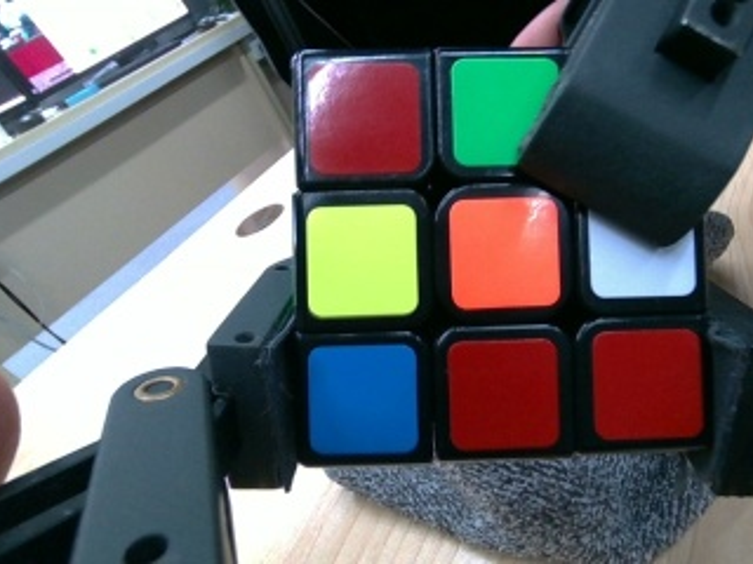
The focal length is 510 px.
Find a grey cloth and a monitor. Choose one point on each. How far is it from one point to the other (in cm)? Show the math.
Grey cloth: pixel (537, 506), depth ≈ 14.6 cm
Monitor: pixel (31, 36), depth ≈ 157.1 cm
Offset across the image ≈ 149.6 cm
Depth offset = 157.1 - 14.6 = 142.5 cm
Distance = √(offset across the image² + depth offset²) = √(149.6² + 142.5²) = 206.6 cm
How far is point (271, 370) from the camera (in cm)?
7.3
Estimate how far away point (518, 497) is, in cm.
14.6
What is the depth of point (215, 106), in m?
1.673
